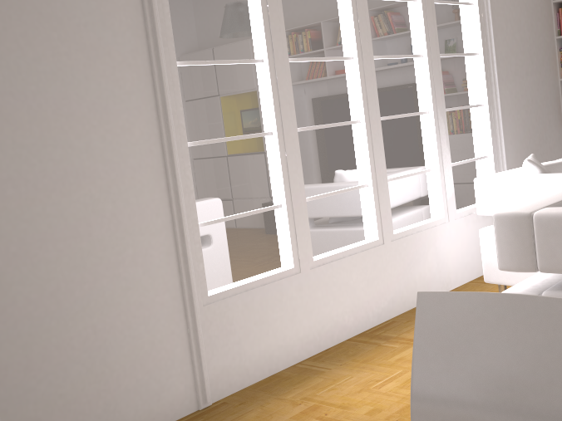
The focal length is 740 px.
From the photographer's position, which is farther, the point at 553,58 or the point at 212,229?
the point at 553,58

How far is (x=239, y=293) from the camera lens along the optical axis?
153 inches

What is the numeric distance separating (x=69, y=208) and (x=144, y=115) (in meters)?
0.58

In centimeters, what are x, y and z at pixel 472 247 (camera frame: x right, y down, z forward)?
(145, 28, 556)

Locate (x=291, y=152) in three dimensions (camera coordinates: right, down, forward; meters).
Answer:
(0.06, -0.33, 4.16)

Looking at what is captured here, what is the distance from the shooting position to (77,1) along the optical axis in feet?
10.5

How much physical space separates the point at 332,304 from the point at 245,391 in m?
0.83

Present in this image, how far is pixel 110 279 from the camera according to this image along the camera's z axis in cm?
333

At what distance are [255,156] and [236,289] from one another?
73 cm

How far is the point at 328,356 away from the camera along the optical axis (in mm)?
4219

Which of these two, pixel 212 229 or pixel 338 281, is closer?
pixel 212 229

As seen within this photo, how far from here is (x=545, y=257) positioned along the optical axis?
303cm

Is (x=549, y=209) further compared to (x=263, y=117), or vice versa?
(x=263, y=117)

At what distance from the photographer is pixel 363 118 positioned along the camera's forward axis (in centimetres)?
465

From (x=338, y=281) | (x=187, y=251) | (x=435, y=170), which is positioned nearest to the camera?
(x=187, y=251)

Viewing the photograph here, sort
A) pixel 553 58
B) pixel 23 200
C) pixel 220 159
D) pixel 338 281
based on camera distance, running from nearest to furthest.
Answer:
pixel 23 200 < pixel 220 159 < pixel 338 281 < pixel 553 58

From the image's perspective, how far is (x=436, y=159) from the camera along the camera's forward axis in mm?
5256

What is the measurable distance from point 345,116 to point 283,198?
78 cm

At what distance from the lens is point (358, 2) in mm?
4605

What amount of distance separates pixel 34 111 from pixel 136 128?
1.64 ft

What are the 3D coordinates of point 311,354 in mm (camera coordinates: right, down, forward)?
(176, 825, 4265)

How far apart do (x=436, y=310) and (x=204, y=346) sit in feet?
7.32

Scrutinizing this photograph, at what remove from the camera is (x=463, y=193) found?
557cm
